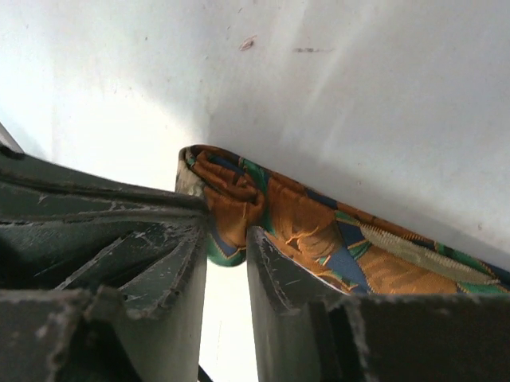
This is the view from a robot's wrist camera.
What depth would a depth sensor at the camera report for the fabric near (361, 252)? Answer in cm. Number only.
14.0
Test item: indicate whether the fabric is located left or right of the gripper.
right
